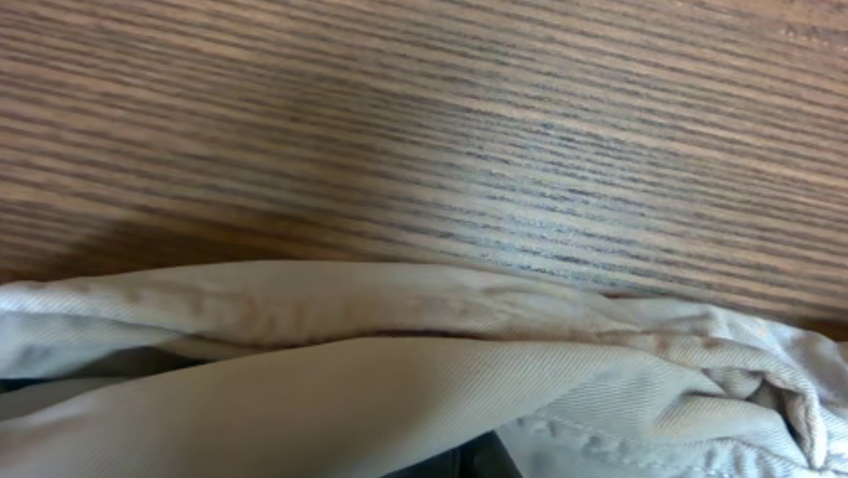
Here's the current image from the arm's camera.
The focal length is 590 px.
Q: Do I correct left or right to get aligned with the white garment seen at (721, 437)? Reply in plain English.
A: Hmm, right.
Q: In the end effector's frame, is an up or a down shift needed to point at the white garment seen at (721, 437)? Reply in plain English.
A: Move the gripper down.
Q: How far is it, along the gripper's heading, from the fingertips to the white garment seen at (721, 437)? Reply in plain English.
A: About 0.030m along the axis.
